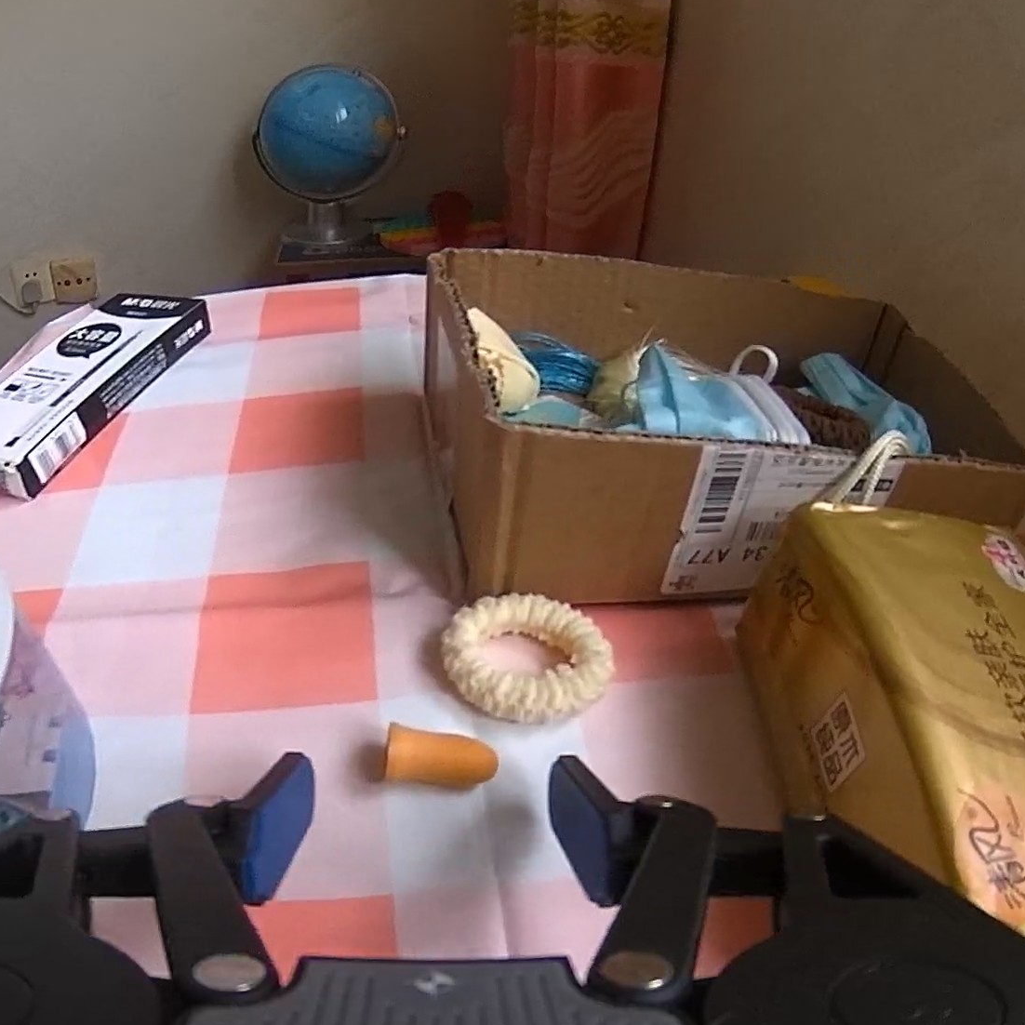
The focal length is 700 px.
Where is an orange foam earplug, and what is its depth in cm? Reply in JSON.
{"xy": [442, 762], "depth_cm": 17.0}
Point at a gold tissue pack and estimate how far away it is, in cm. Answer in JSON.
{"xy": [944, 706], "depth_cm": 12.2}
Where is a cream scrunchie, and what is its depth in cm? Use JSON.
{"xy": [527, 661], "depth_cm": 20.3}
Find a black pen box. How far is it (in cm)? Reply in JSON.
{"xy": [74, 394], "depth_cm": 27.6}
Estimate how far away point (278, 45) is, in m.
0.810
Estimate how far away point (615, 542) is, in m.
0.195
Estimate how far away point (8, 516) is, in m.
0.251
